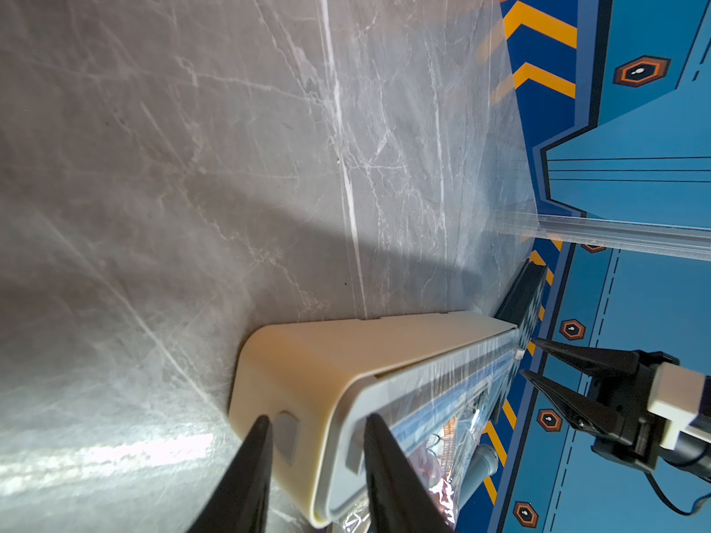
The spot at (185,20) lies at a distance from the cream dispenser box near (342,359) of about 12.3 centimetres.
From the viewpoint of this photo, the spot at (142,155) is 8.8 centimetres away.
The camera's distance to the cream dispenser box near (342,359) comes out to 11.8 centimetres.
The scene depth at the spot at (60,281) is 7.7 centimetres.
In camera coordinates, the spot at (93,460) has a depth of 9.2 centimetres.
